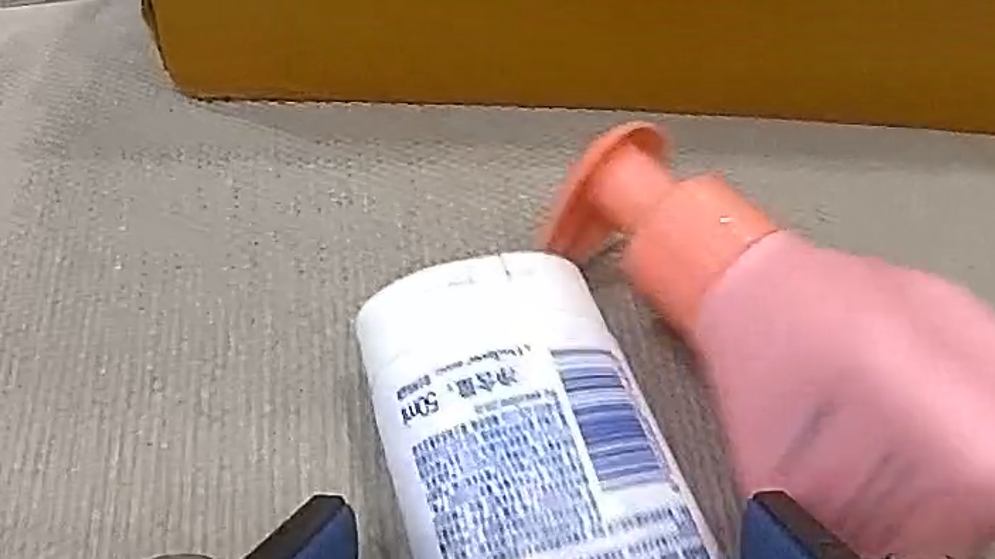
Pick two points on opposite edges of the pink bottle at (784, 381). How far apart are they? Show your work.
True size ≈ 3.8 cm
Endpoints: (736, 474), (851, 255)
Size in the image = √((851 − 736)² + (474 − 255)²) = 247 px
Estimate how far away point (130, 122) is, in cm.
24.1
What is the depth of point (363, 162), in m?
0.238
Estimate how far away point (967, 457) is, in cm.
13.7
